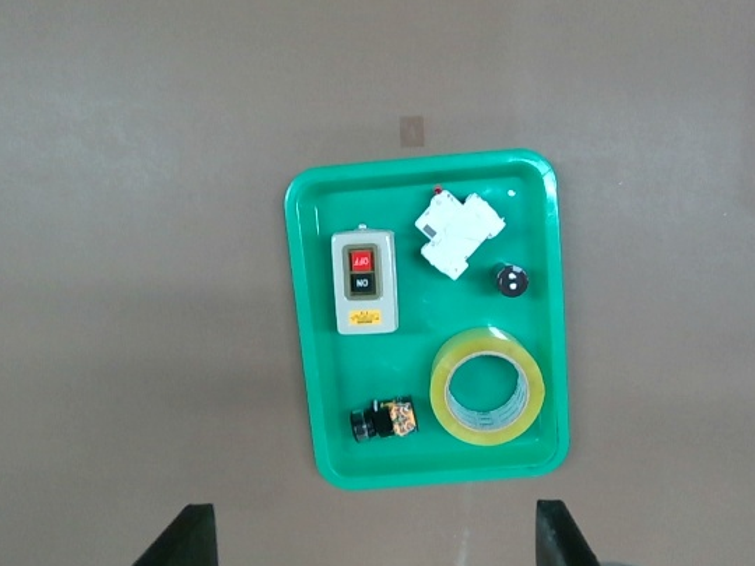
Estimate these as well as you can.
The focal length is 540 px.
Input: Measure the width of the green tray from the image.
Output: That'd be about 26.0 centimetres.
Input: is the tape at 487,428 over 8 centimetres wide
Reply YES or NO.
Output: YES
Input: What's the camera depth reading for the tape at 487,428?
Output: That's 53.7 centimetres.
